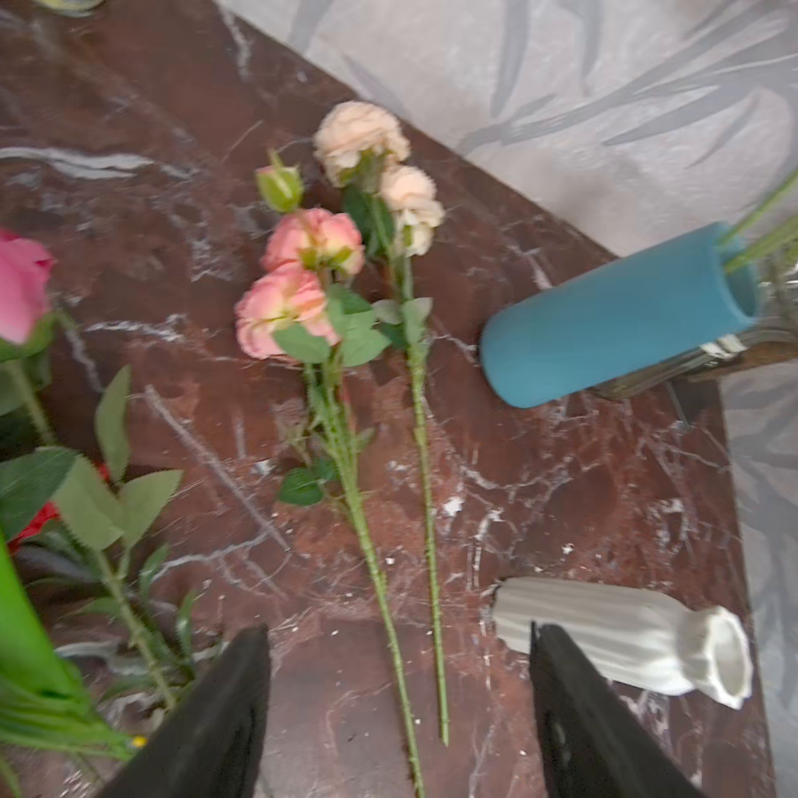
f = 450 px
Relative to my gripper, is the white vase at [658, 646] on the left or the right?
[a] left
[b] right
[b]
Would a 6 centimeters advance of the TCP along its approach vector fall short of the white vase at [658, 646]?
[a] Yes
[b] No
[a]
Hey, is the blue vase at [654, 303] within 20 centimeters of your fingertips right now?
[a] No
[b] Yes
[a]
